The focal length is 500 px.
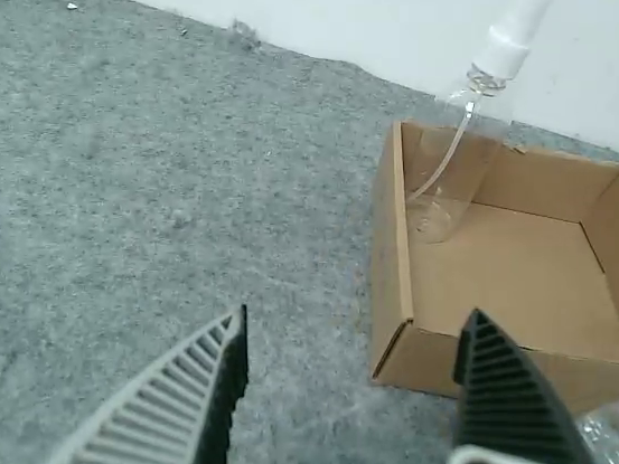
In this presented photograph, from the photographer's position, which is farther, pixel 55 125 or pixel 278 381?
pixel 55 125

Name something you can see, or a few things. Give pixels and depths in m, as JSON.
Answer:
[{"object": "capped bottle", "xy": [460, 154], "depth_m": 0.277}]

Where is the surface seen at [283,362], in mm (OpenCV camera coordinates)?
(-11, 57, 218)

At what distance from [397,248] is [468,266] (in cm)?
8.6

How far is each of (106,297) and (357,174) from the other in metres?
0.183

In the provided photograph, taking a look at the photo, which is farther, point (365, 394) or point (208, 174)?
point (208, 174)

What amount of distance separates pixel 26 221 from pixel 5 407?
103mm

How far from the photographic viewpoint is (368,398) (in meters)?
0.212

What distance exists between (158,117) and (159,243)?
125 millimetres

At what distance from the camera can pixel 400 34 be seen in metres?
0.441

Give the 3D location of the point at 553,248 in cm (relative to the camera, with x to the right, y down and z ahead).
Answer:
(15.5, 1.1, 32.2)

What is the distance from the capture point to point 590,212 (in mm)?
334

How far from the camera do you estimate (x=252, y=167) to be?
1.087 feet

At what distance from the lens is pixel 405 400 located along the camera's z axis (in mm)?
213

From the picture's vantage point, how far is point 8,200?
0.273 m

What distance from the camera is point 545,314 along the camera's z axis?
28.4 centimetres

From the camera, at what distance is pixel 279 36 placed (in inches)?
18.81

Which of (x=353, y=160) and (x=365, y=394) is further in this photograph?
(x=353, y=160)
